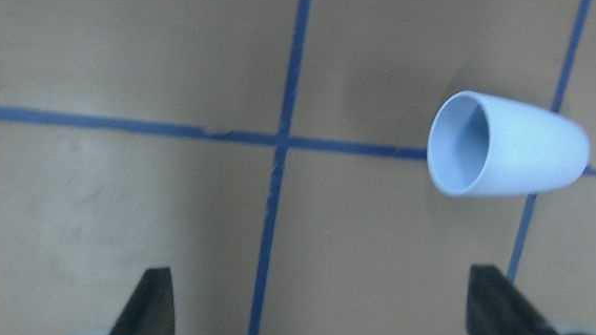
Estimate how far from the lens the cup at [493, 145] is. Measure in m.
0.347 metres.
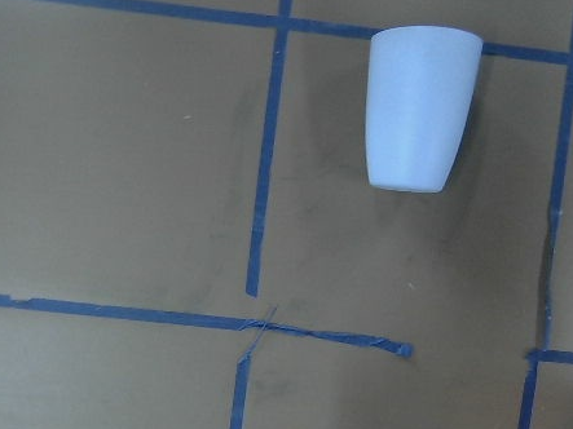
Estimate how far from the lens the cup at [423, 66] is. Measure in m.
0.414 metres.
